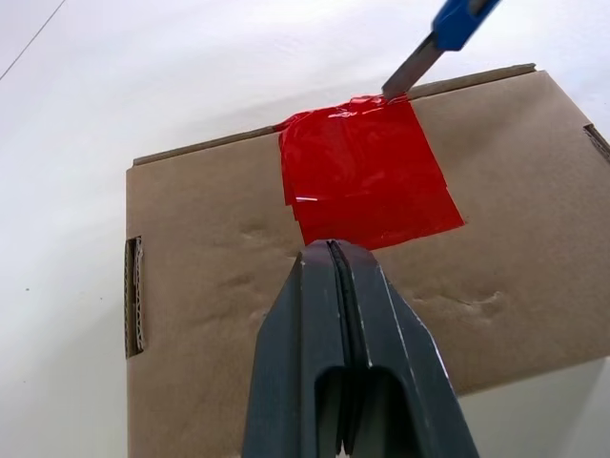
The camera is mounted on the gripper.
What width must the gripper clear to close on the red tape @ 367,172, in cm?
around 5.2cm
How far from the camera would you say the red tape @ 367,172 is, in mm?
around 126mm
